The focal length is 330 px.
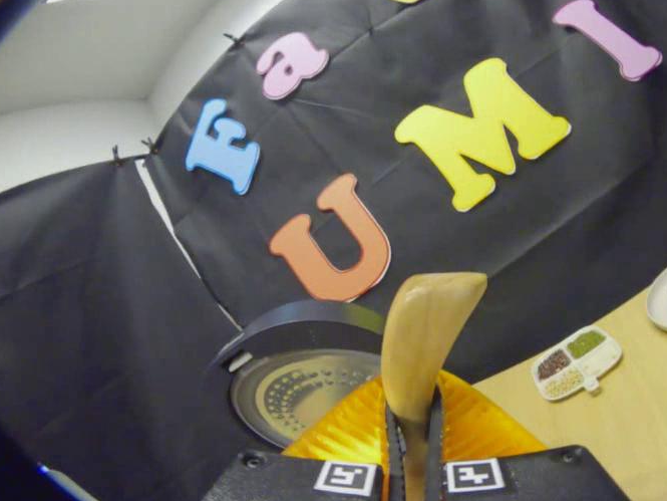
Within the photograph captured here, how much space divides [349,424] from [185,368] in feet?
2.87

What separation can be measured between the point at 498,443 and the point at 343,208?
778mm

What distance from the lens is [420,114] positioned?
71.6 centimetres

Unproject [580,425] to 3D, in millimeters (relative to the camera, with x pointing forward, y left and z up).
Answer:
(289, -326, -293)

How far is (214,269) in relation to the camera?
98.5 cm

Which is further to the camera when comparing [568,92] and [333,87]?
[333,87]

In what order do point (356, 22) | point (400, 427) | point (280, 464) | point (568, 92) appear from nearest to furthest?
point (280, 464)
point (400, 427)
point (568, 92)
point (356, 22)

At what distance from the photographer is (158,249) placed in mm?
955

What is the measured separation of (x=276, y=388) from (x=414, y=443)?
151 millimetres

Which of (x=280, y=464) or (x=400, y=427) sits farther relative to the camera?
(x=400, y=427)

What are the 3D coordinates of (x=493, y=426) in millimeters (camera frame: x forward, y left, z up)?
(82, -48, -67)

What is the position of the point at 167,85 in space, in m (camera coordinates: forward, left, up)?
(1.171, 0.847, 0.839)

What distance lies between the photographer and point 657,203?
463 millimetres

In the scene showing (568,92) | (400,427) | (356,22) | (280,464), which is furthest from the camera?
(356,22)

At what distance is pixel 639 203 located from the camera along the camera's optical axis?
0.49m

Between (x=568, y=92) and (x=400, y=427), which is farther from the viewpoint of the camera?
(x=568, y=92)

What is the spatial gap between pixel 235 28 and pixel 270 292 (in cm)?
113.5

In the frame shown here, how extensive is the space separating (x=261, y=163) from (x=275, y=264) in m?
0.34

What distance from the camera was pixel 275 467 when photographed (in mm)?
66

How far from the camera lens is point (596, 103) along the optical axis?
0.50 metres

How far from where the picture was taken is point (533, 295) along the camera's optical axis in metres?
0.64

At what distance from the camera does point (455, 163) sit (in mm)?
694

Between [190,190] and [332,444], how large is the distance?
1.12 m
